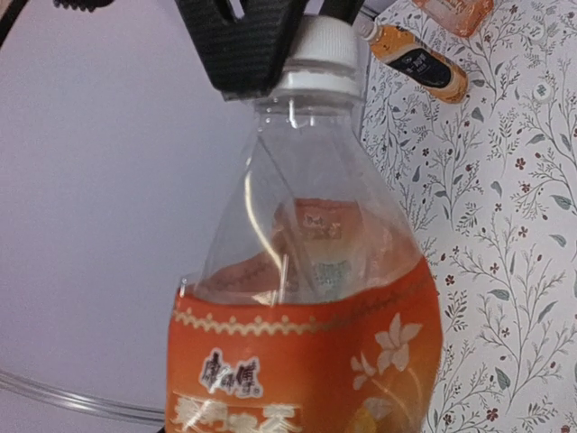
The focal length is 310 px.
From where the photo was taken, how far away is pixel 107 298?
1.803 ft

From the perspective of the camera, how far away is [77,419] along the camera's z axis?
45.0cm

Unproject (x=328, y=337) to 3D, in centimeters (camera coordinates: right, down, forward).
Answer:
(0.6, 1.9, 4.4)

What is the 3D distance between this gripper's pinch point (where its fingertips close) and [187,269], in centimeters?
56.2

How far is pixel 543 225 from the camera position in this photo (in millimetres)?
283

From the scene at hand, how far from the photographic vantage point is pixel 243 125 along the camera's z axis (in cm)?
66.4

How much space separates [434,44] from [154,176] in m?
0.644

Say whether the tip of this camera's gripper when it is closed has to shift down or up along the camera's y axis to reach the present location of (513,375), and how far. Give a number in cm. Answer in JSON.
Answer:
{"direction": "down", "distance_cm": 14.6}

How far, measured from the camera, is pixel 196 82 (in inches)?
24.74

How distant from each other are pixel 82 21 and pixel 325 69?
0.802 metres

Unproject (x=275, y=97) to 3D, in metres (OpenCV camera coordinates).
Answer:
(-0.002, -0.025, 0.065)

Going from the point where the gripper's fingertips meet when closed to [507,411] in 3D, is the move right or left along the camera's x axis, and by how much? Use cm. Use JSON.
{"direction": "right", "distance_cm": 27.0}

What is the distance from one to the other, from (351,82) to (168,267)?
2.003ft

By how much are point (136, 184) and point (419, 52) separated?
57.0 cm

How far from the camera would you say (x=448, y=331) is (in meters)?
0.383

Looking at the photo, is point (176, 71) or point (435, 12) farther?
point (176, 71)

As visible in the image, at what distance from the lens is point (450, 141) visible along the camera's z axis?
0.460 meters

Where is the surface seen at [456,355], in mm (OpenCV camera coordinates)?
(241, 202, 356)

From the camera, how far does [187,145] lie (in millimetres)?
620

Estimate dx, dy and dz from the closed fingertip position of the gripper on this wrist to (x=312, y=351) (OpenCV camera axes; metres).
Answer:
(0.004, -0.032, -0.052)

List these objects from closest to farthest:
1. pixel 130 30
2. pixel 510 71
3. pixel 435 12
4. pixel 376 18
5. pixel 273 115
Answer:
pixel 273 115 < pixel 510 71 < pixel 435 12 < pixel 130 30 < pixel 376 18

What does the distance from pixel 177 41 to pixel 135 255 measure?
491 millimetres

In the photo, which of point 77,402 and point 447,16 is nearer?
point 447,16

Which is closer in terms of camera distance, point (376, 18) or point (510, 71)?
point (510, 71)

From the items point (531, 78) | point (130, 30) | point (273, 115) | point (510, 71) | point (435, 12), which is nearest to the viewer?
point (273, 115)

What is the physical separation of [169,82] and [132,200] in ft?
0.888

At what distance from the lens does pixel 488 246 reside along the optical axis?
357mm
